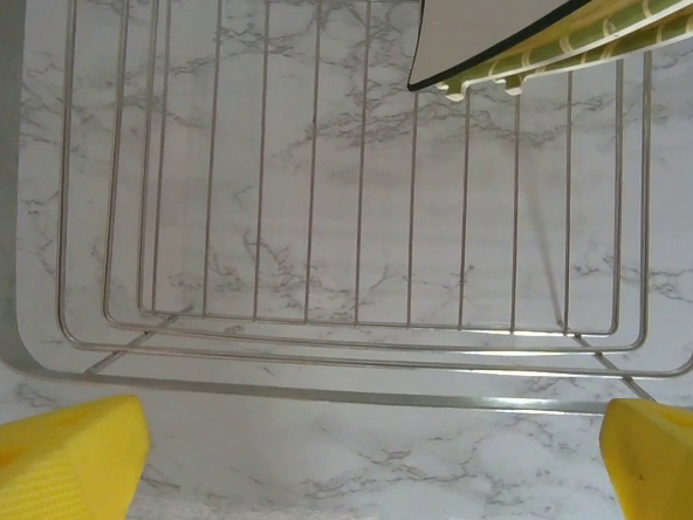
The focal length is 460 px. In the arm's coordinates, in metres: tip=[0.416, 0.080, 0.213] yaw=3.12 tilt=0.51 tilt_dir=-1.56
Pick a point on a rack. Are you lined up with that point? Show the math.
Rack: pixel (349, 333)
Going straight down, the gripper lands at: (382, 325)
Gap right in the image ≈ -0.021 m
Gap up in the image ≈ -0.004 m
Image right, in the arm's axes = (cos(yaw), sin(yaw)) = (cos(3.12), sin(3.12)) = (-1.000, 0.022)
Image up, in the arm's axes = (-sin(yaw), cos(yaw)) = (-0.022, -1.000)
Move = gap right × image right + gap up × image up = -0.021 × (-1.000, 0.022) + (-0.004) × (-0.022, -1.000) = (0.021, 0.004) m
New position = tip + move = (0.416, 0.080) + (0.021, 0.004) = (0.437, 0.084) m
Length of the move = √(0.021² + 0.004²) = 0.021 m
Lined up (within 0.02 m)? 0.021 ≥ 0.02, so no
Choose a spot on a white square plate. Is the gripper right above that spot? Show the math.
White square plate: pixel (523, 6)
Going straight down, the gripper lands at: (382, 325)
Gap right in the image ≈ 0.061 m
Gap up in the image ≈ 0.142 m
Image right, in the arm's axes = (cos(yaw), sin(yaw)) = (cos(3.12), sin(3.12)) = (-1.000, 0.022)
Image up, in the arm's axes = (-sin(yaw), cos(yaw)) = (-0.022, -1.000)
Move = gap right × image right + gap up × image up = 0.061 × (-1.000, 0.022) + 0.142 × (-0.022, -1.000) = (-0.064, -0.141) m
New position = tip + move = (0.416, 0.080) + (-0.064, -0.141) = (0.352, -0.061) m
Length of the move = √((-0.064)² + (-0.141)²) = 0.155 m
Lined up (within 0.02 m)? 0.155 ≥ 0.02, so no
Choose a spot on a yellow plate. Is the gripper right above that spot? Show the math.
Yellow plate: pixel (629, 22)
Going straight down, the gripper lands at: (382, 325)
Gap right in the image ≈ 0.096 m
Gap up in the image ≈ 0.126 m
Image right, in the arm's axes = (cos(yaw), sin(yaw)) = (cos(3.12), sin(3.12)) = (-1.000, 0.022)
Image up, in the arm's axes = (-sin(yaw), cos(yaw)) = (-0.022, -1.000)
Move = gap right × image right + gap up × image up = 0.096 × (-1.000, 0.022) + 0.126 × (-0.022, -1.000) = (-0.099, -0.124) m
New position = tip + move = (0.416, 0.080) + (-0.099, -0.124) = (0.317, -0.044) m
Length of the move = √((-0.099)² + (-0.124)²) = 0.159 m
Lined up (within 0.02 m)? 0.159 ≥ 0.02, so no
